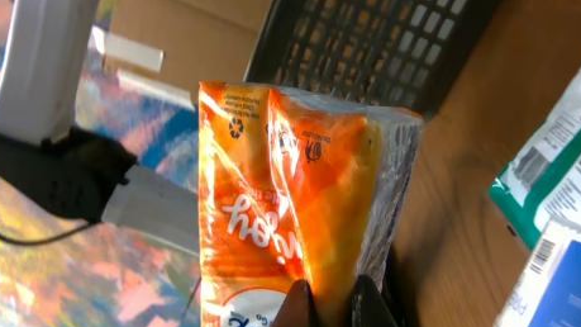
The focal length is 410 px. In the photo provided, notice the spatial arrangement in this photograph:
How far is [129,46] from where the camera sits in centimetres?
93.1

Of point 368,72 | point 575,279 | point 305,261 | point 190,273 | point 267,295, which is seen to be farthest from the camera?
point 190,273

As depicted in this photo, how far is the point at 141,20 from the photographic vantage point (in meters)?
0.903

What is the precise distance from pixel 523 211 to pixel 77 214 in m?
0.417

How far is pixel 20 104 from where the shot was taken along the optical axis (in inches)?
15.85

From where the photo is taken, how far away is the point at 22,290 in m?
1.224

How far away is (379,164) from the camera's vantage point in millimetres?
80

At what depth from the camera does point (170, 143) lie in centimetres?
105.7

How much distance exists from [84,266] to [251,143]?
1.272 metres

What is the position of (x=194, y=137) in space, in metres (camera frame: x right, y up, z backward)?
(-0.237, 0.065, -1.050)

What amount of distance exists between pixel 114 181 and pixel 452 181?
382 mm

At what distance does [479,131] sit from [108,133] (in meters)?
0.885

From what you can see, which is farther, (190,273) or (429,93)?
(190,273)

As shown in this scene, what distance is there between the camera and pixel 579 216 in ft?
0.896

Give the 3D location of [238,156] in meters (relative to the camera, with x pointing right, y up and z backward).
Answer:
(-0.012, 0.002, -0.101)

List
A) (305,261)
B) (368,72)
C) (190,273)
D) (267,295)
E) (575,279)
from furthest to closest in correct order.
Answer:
(190,273) → (368,72) → (575,279) → (267,295) → (305,261)

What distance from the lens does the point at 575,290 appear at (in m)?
0.203

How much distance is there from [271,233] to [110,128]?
104.2cm

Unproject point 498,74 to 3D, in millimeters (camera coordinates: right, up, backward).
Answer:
(248, 107, -469)

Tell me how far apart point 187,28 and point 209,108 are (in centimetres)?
87.5

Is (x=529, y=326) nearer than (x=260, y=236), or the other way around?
(x=260, y=236)

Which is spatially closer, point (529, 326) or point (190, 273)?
point (529, 326)

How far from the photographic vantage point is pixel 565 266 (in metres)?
0.210
